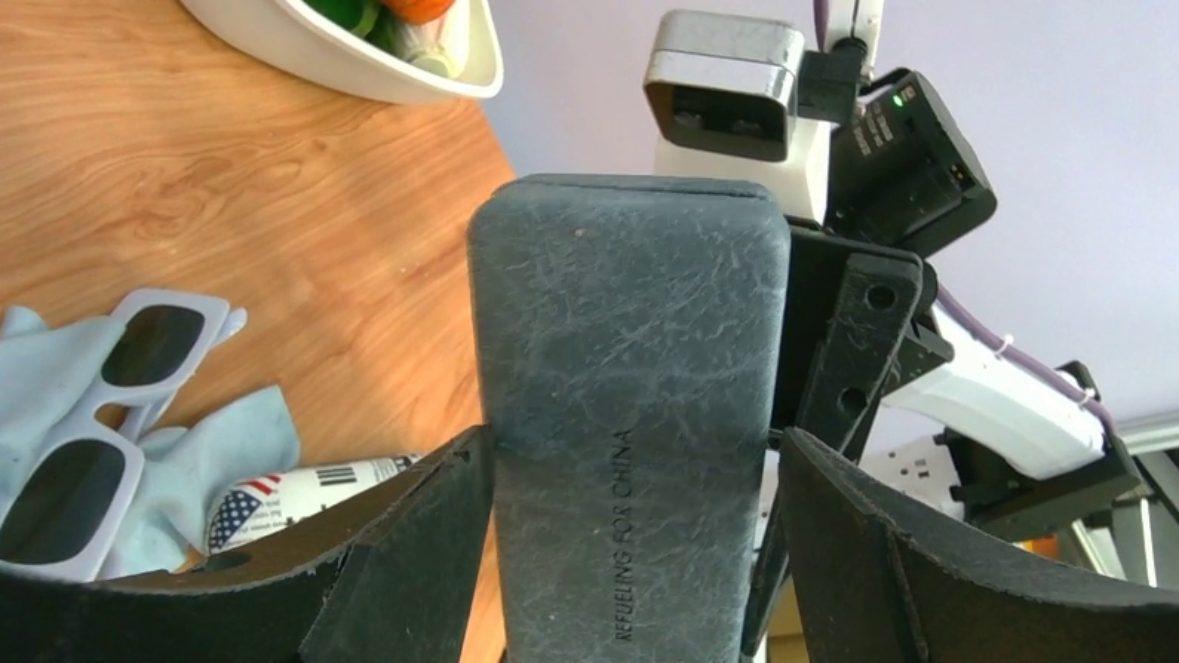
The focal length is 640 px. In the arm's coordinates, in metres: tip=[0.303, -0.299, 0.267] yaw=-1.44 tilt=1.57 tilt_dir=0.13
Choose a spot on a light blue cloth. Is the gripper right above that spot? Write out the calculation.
Light blue cloth: at (238, 445)
Going straight down, the gripper lands at: (35, 607)
Offset right in the picture ≈ 0.038 m
Offset up in the picture ≈ 0.091 m
Picture right, in the arm's axes = (cos(yaw), sin(yaw)) = (cos(-1.44), sin(-1.44)) = (0.130, -0.991)
Picture up, in the arm's axes = (-sin(yaw), cos(yaw)) = (0.991, 0.130)
Move = offset right × picture right + offset up × picture up = 0.038 × (0.130, -0.991) + 0.091 × (0.991, 0.130) = (0.095, -0.026) m
Goal = tip + move = (0.303, -0.299) + (0.095, -0.026) = (0.398, -0.325) m
Length of the move = √(0.095² + (-0.026)²) = 0.098 m
Lined up (within 0.02 m)? 0.098 ≥ 0.02, so no
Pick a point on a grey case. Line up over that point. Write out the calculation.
Grey case: at (631, 266)
Going straight down, the gripper lands at: (35, 607)
Offset right in the picture ≈ -0.037 m, ignoring height (the point only appears right of the landing spot because of the viewpoint)
Offset up in the picture ≈ 0.013 m
Picture right, in the arm's axes = (cos(yaw), sin(yaw)) = (cos(-1.44), sin(-1.44)) = (0.130, -0.991)
Picture up, in the arm's axes = (-sin(yaw), cos(yaw)) = (0.991, 0.130)
Move = offset right × picture right + offset up × picture up = -0.037 × (0.130, -0.991) + 0.013 × (0.991, 0.130) = (0.008, 0.038) m
Goal = tip + move = (0.303, -0.299) + (0.008, 0.038) = (0.311, -0.261) m
Length of the move = √(0.008² + 0.038²) = 0.039 m
Lined up to begin with (within 0.02 m)? 0.039 ≥ 0.02, so no
